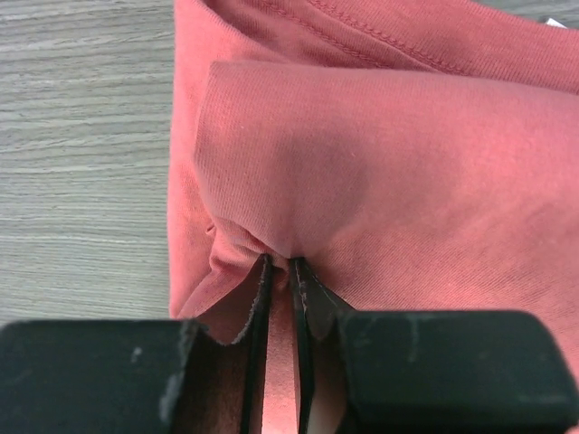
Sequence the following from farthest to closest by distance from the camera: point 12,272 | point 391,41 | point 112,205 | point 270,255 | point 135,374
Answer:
1. point 12,272
2. point 112,205
3. point 270,255
4. point 391,41
5. point 135,374

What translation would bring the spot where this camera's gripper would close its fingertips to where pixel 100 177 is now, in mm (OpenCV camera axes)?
(-83, -37, 11)

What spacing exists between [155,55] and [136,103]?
2.1 centimetres

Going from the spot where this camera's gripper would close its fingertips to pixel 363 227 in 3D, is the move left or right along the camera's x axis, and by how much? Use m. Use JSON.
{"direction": "right", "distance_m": 0.029}

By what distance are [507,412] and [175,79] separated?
5.43 inches

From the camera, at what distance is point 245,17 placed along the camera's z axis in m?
0.12

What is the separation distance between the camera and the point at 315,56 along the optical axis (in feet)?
0.39

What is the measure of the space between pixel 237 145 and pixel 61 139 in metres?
0.09

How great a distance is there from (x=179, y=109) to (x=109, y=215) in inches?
2.68

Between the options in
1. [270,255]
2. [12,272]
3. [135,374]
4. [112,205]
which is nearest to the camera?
[135,374]

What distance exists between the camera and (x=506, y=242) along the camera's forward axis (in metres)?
0.12

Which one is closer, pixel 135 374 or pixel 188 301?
pixel 135 374

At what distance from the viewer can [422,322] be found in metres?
0.03

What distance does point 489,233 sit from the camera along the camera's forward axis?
0.400ft

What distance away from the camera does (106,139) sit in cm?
15.1

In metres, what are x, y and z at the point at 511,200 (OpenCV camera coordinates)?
(0.072, -0.006, 0.115)

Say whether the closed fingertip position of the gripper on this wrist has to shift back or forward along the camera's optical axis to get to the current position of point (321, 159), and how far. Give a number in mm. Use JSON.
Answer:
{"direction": "back", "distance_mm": 32}

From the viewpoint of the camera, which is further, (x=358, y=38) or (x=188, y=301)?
(x=188, y=301)

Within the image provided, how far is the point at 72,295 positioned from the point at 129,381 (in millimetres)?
201

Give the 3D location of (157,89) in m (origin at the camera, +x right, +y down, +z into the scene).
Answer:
(-0.052, -0.051, 0.138)

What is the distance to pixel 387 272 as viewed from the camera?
0.13 meters

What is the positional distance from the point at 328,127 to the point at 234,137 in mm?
31

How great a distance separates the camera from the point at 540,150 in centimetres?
10.7

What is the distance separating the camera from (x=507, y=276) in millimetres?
127

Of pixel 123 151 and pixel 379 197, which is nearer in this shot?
pixel 379 197

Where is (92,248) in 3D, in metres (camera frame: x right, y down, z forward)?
(-0.101, 0.015, 0.179)

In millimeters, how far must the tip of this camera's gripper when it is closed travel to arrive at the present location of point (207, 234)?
34
